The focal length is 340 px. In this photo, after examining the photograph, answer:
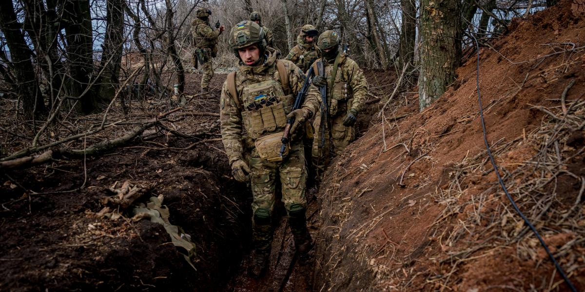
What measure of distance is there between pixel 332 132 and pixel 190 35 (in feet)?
30.0

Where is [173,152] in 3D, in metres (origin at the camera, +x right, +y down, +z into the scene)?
(-1.70, 0.09, 4.80)

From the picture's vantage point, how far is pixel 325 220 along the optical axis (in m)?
4.25

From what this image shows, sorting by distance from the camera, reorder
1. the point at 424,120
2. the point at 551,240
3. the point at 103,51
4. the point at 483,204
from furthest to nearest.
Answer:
the point at 103,51 > the point at 424,120 > the point at 483,204 > the point at 551,240

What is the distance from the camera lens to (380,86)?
26.5ft

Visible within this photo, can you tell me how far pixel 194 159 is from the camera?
188 inches

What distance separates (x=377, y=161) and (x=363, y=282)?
1858 millimetres

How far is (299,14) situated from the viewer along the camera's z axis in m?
13.5

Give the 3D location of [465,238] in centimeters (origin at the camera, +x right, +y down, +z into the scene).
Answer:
(99, 53, 192)

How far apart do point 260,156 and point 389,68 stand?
6.41 m

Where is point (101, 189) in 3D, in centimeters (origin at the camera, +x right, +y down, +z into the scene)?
(-196, 45, 343)

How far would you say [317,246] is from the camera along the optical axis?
13.3ft

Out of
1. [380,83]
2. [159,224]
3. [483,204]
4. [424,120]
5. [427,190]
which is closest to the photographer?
[483,204]

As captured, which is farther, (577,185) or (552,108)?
(552,108)

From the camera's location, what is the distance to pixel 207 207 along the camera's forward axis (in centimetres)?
413

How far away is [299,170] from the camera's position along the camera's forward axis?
3.78m

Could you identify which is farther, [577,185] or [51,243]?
[51,243]

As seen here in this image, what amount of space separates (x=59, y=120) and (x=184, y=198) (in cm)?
201

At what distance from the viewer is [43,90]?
6582 millimetres

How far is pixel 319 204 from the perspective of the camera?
500cm

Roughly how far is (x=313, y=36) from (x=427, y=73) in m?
3.32

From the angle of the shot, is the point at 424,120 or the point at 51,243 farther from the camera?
the point at 424,120

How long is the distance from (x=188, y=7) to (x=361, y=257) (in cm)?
1165
